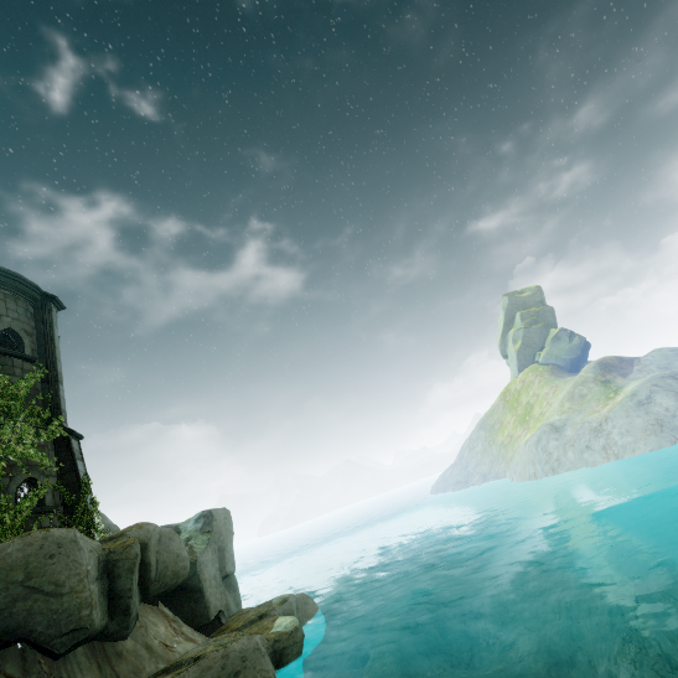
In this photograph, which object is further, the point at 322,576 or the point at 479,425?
the point at 479,425

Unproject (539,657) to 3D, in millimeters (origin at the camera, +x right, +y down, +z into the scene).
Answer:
(10300, 16336, 19053)

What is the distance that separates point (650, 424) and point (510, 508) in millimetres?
15236

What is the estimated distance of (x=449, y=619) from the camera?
25390 mm

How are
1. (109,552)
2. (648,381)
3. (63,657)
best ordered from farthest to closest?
(648,381), (109,552), (63,657)

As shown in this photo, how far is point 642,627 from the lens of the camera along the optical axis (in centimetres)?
1654

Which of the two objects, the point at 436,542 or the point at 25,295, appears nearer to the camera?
the point at 25,295

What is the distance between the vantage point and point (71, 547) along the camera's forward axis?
30.4 feet

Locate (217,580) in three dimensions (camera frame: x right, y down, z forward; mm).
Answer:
(-4930, 9958, 15870)

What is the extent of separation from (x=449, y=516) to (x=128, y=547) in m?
43.7

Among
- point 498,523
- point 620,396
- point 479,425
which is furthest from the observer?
point 479,425

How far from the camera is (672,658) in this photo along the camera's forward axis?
1526 cm

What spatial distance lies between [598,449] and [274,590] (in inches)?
1969

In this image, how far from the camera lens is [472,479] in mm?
51671

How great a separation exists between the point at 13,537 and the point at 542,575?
27.1 meters

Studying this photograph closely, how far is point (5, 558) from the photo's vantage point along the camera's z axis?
864 centimetres

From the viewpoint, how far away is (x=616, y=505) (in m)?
23.2

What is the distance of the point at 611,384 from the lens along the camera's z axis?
34961mm

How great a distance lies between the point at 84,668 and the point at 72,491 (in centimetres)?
568

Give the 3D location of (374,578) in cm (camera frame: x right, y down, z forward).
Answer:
(454, 2964, 4713)

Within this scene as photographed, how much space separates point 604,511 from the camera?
23.9 m

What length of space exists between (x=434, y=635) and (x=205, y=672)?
21.8 meters

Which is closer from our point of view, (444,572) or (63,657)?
(63,657)
